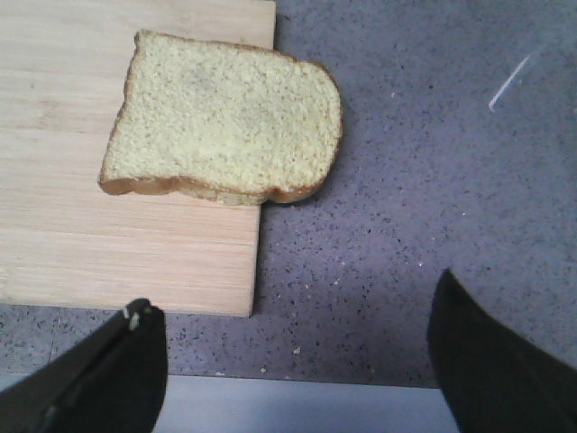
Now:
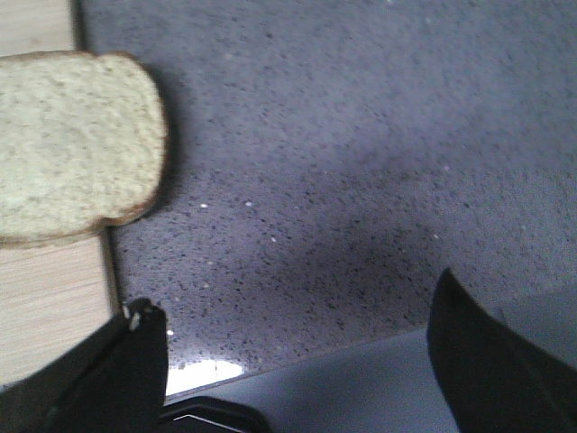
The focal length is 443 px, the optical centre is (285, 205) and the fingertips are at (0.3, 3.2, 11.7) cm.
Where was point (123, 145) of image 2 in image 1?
[304, 135]
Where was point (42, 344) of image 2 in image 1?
[187, 283]
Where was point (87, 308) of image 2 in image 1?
[234, 265]
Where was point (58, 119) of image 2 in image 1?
[256, 100]
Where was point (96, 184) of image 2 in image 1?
[276, 159]
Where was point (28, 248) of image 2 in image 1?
[200, 197]
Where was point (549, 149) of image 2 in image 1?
out of view
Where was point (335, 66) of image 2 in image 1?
[487, 126]
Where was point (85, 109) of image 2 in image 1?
[279, 98]
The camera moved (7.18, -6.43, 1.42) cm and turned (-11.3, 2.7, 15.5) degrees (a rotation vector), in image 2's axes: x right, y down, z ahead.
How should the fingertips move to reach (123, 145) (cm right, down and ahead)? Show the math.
Match in image 1: (304, 135)
Lens distortion: small
Corrected for the turn = (304, 135) rotated by (11.3, -2.7, -15.5) degrees = (251, 43)
Parallax in x = 251 − 123 = 128 px
Pixels from centre = 251 − 285 = -34 px
Depth = (focal length × move right − pixels from centre × move ahead) / parallax = (443 × 7.18 − (-34) × 1.42) / 128 = (3180.74 − (-48.28)) / 128 = 3229.02 / 128 = 25.2 cm
Right of the camera = (x − centre x) × depth / focal length = (123 − 285) × 25.2 / 443 = -9.2 cm
Down from the camera = (y − centre y) × depth / focal length = (145 − 205) × 25.2 / 443 = -3.4 cm
From the fingertips = (right, down, depth) − fingertips = (-9.2, -3.4, 25.2) − (0.3, 3.2, 11.7) = (-9.5, -6.6, 13.5) cm
Is that point where the fingertips would close? no
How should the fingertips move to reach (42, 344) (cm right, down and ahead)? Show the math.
Match in image 1: (187, 283)
Lens distortion: small
Corrected for the turn = (187, 283) rotated by (11.3, -2.7, -15.5) degrees = (180, 222)
Parallax in x = 180 − 42 = 138 px
Pixels from centre = 180 − 285 = -105 px
Depth = (focal length × move right − pixels from centre × move ahead) / parallax = (443 × 7.18 − (-105) × 1.42) / 138 = (3180.74 − (-149.1)) / 138 = 3329.84 / 138 = 24.1 cm
Right of the camera ≈ -13.1 cm
Down from the camera ≈ 7.4 cm
From the fingertips = (right, down, depth) − fingertips = (-13.1, 7.4, 24.1) − (0.3, 3.2, 11.7) = (-13.4, 4.2, 12.4) cm
Is that point where the fingertips would close? no
